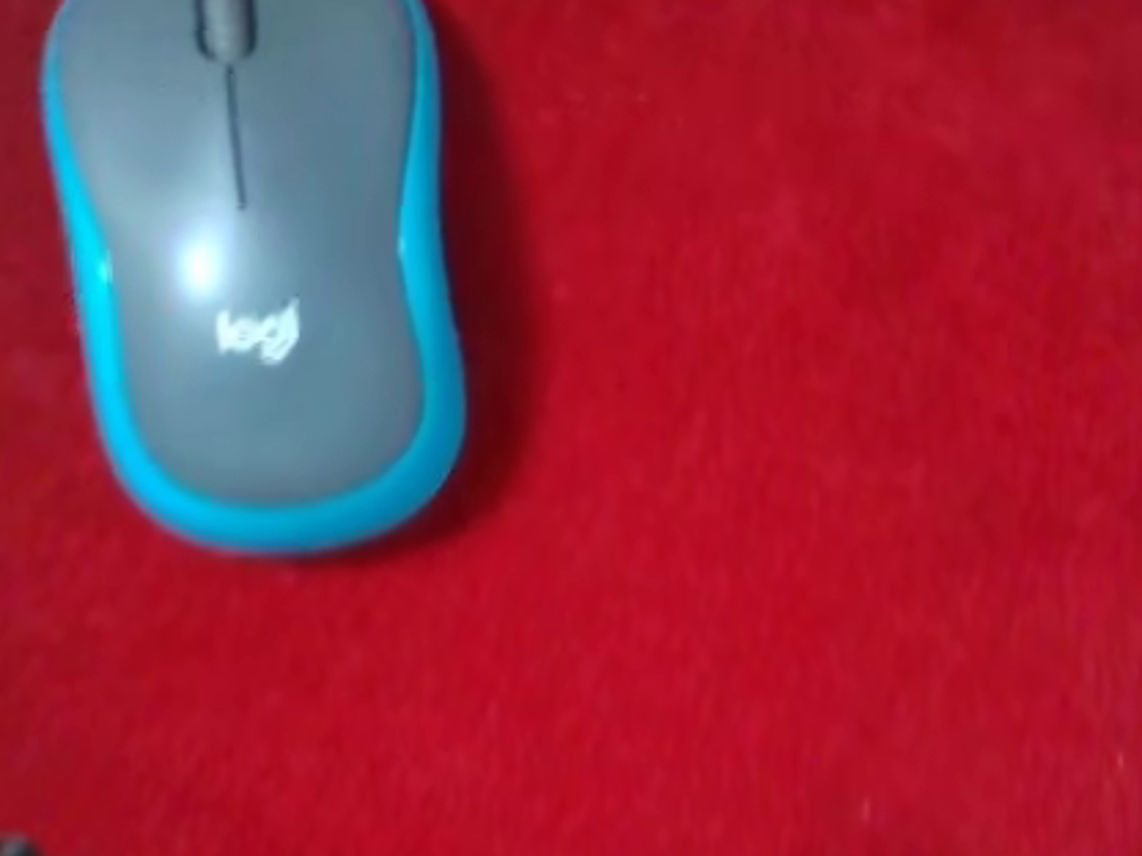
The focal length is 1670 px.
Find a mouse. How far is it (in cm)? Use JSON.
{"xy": [253, 237], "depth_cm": 24.0}
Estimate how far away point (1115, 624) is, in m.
0.28
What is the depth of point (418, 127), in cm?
25.3
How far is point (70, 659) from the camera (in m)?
0.27
